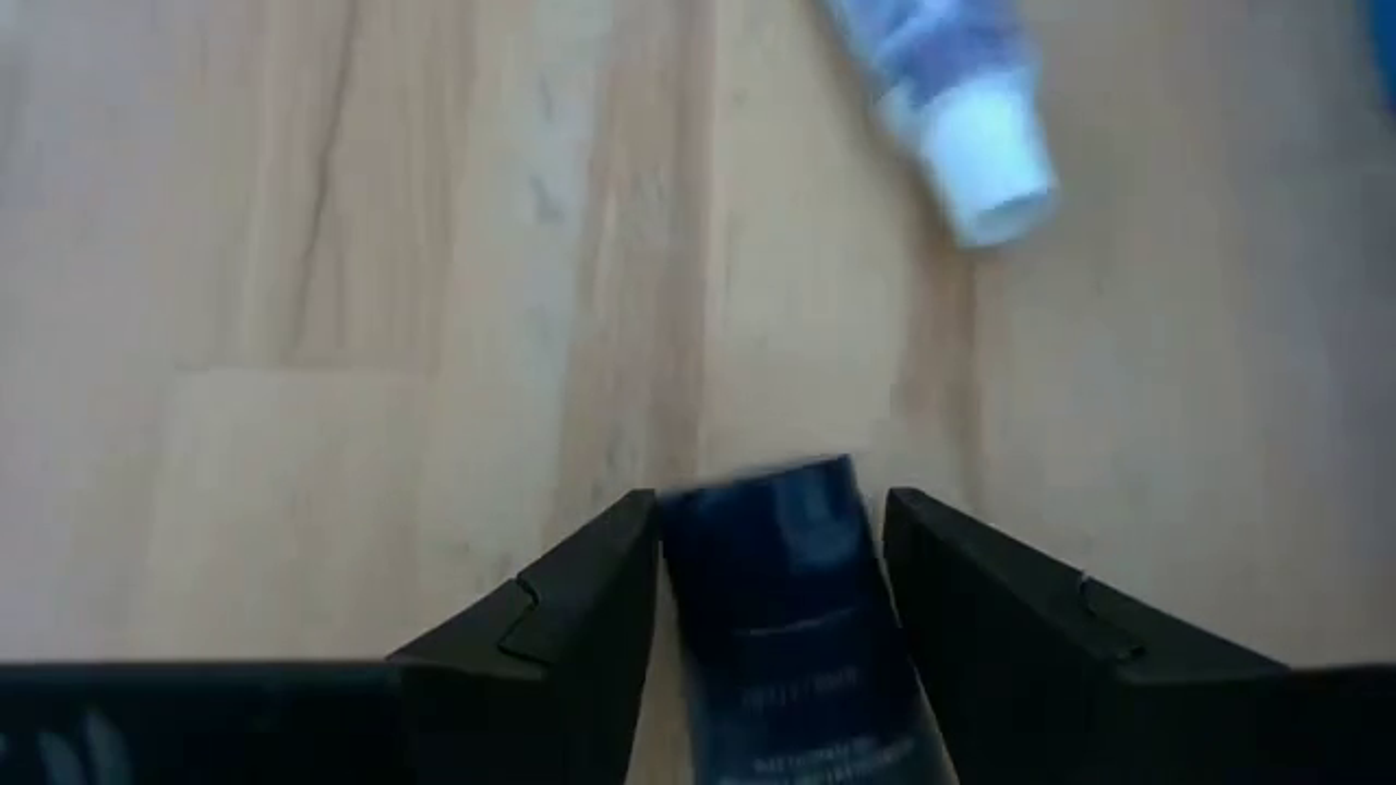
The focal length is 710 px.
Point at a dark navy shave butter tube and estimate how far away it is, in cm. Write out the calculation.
Location: (808, 709)
Endpoints: (686, 648), (894, 618)
Apparent size = sqrt((894 - 686)**2 + (648 - 618)**2) = 210 px
True size ~ 2.8 cm
Depth = focal length * true size / apparent size = 710 * 2.8 / 210 = 9.5 cm
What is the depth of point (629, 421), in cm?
11.7
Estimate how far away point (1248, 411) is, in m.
0.116
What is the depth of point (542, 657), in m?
0.058
